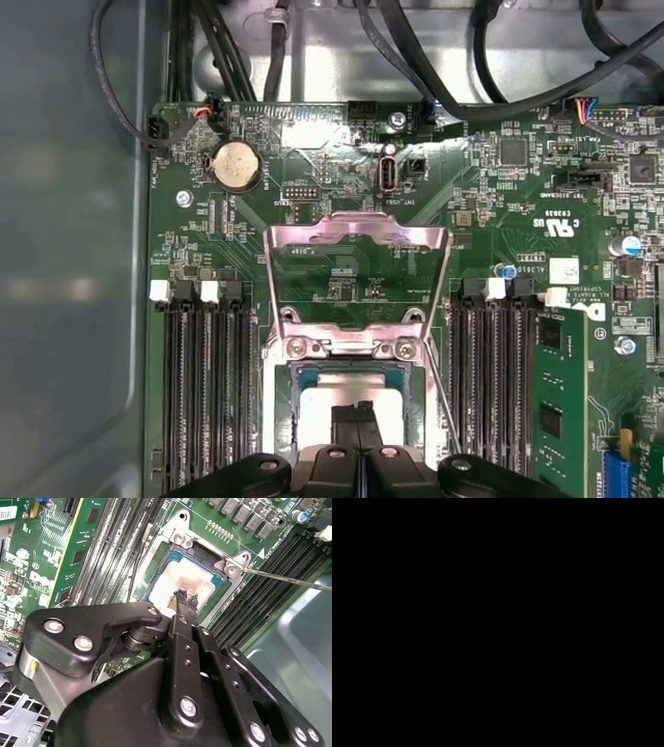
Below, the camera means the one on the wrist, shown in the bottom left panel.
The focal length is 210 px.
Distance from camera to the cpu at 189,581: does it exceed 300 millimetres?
No.
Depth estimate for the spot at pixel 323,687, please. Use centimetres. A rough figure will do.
13 centimetres.
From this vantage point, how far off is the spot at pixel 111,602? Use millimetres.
175 millimetres.
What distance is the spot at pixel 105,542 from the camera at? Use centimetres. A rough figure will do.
15 centimetres.
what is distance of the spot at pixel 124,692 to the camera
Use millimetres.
64 millimetres.
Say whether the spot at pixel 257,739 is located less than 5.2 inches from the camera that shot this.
Yes.
